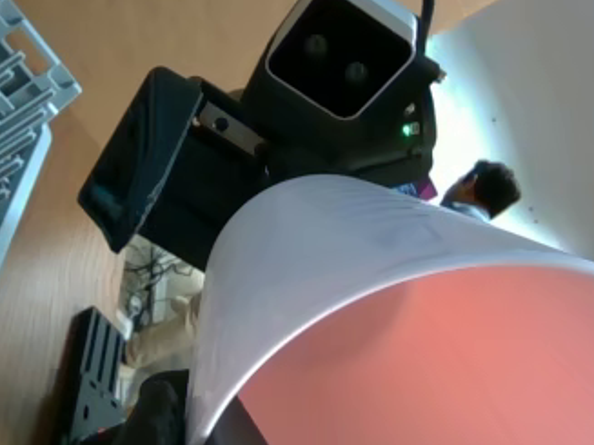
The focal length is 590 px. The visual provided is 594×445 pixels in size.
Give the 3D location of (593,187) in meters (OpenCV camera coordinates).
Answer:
(1.929, -0.236, 4.311)

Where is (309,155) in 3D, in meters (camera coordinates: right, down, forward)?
(0.004, -0.028, 0.250)

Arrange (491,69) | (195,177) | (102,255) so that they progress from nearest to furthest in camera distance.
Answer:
(195,177)
(102,255)
(491,69)

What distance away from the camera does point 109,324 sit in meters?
0.69

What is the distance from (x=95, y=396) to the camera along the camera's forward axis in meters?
0.58

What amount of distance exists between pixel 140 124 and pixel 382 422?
12.5 cm

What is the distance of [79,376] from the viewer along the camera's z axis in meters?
0.58

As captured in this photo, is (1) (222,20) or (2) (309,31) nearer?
(2) (309,31)

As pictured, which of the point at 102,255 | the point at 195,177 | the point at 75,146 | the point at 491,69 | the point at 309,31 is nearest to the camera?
the point at 309,31

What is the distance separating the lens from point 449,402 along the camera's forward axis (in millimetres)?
128

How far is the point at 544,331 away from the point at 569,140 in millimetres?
4343

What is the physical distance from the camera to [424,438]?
128 mm

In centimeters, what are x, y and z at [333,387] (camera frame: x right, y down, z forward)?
(0.7, 3.7, 13.6)

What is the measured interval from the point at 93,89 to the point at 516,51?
336.5cm

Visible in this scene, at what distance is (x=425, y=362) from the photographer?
13.2 cm

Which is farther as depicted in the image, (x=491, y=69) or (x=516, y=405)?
(x=491, y=69)

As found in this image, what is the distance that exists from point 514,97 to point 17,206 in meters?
3.75

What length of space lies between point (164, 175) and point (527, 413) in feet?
0.39

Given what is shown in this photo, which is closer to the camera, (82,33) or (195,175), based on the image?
(195,175)

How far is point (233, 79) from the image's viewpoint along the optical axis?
89.9cm

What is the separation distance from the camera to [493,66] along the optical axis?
375.0cm

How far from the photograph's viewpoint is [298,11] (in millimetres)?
214

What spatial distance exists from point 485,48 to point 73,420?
11.871 ft
